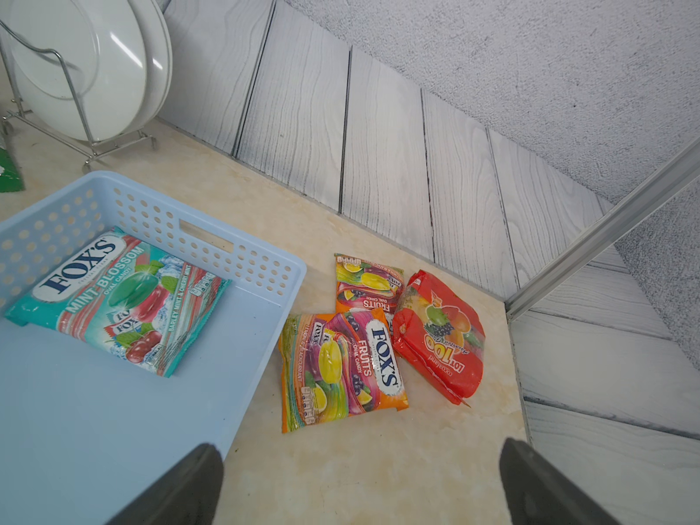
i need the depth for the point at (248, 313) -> Around 15.1 inches.
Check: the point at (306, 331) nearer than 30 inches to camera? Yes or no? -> Yes.
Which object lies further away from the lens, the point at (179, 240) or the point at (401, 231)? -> The point at (401, 231).
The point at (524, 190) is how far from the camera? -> Around 20.1 inches.
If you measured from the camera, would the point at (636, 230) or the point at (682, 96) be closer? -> The point at (682, 96).
